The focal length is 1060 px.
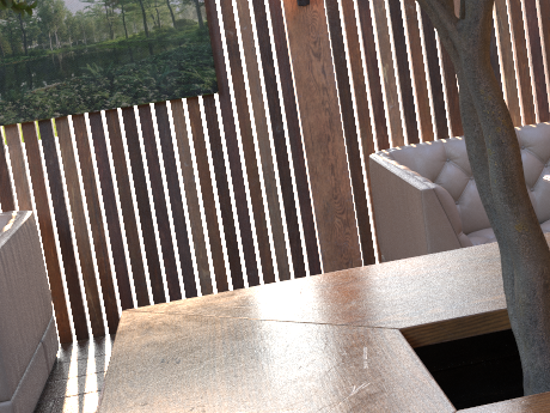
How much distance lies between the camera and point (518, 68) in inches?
257

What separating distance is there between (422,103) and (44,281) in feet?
8.08

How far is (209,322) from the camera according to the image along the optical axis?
261 centimetres

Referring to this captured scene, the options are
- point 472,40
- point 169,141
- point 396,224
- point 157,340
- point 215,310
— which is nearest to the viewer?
point 472,40

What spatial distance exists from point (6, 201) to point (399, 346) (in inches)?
182

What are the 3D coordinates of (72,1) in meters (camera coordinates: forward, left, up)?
(6.21, 1.17, 1.19)

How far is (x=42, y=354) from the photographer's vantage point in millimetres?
5681

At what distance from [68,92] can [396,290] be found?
4062mm

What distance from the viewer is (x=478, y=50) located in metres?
1.84

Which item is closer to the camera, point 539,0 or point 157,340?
point 157,340

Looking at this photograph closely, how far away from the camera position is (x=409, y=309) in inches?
95.6

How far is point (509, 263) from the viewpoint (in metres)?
2.08

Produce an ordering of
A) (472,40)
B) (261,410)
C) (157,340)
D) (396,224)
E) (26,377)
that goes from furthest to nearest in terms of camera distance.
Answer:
(396,224)
(26,377)
(157,340)
(261,410)
(472,40)

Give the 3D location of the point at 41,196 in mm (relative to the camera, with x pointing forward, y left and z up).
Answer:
(6434, 1369, 64)

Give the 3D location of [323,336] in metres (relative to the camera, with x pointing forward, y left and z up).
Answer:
(2.33, -0.11, -0.28)

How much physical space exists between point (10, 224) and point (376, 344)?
3931 millimetres

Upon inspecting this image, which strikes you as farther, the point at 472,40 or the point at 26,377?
the point at 26,377

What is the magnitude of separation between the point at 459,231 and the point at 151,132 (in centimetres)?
229

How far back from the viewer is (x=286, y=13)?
637 cm

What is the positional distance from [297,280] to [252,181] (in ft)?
12.0

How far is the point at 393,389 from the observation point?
1.94m

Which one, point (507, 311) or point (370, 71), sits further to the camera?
point (370, 71)

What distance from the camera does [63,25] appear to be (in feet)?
20.4
